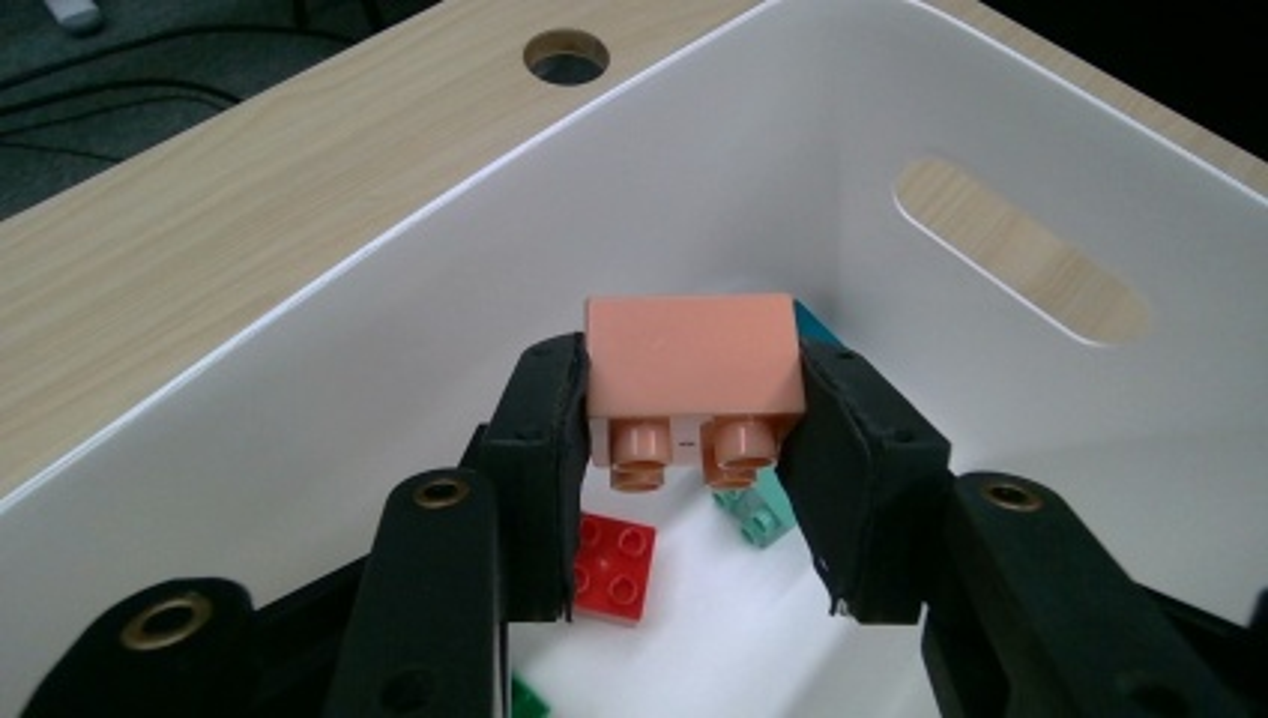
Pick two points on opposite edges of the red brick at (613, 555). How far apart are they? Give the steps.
Actual size: about 3.1 cm
Opposite edges: (603, 616), (619, 522)
Size in the image = sqrt((619 - 603)^2 + (616 - 522)^2) = 95 px
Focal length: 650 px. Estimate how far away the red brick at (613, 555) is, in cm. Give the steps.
Depth = focal length * actual size / size in the image = 650 * 3.1 / 95 = 21.2 cm
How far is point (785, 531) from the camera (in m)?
0.24
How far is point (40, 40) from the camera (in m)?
1.21
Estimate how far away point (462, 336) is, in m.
0.17
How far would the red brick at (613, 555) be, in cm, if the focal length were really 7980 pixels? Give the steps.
Depth = focal length * actual size / size in the image = 7980 * 3.1 / 95 = 260.4 cm
